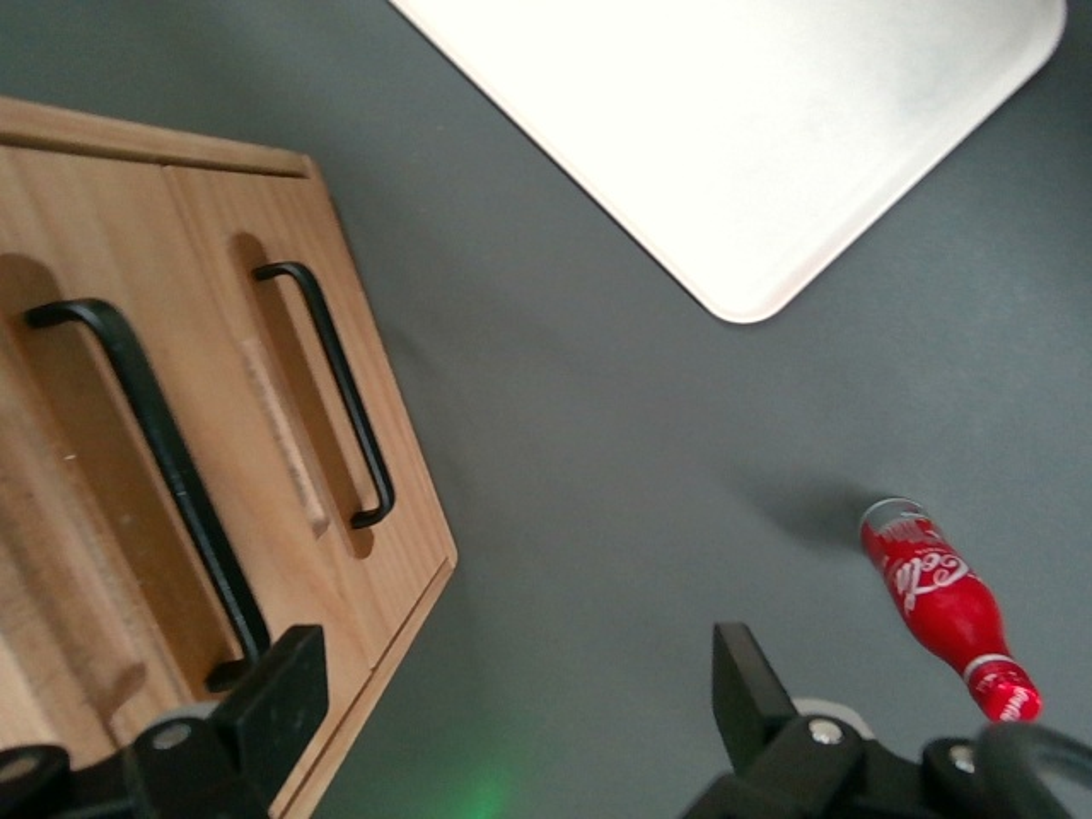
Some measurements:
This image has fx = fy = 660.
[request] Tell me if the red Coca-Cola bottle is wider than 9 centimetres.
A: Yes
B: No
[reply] B
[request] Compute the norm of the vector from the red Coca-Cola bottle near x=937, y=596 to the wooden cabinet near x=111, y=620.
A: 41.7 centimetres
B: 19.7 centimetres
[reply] A
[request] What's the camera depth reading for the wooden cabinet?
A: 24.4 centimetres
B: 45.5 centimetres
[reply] A
